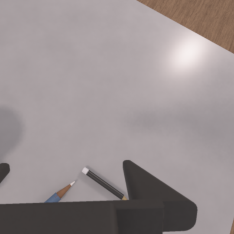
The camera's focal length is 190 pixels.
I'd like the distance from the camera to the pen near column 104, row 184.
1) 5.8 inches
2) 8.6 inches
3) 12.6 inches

3

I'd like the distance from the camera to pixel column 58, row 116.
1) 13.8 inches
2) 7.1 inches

1

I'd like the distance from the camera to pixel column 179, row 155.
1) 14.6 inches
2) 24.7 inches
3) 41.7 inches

1

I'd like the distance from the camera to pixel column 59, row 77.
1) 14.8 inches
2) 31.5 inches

1

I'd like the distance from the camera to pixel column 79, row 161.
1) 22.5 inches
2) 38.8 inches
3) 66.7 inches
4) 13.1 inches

4

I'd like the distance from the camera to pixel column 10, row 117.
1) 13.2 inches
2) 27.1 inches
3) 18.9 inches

1

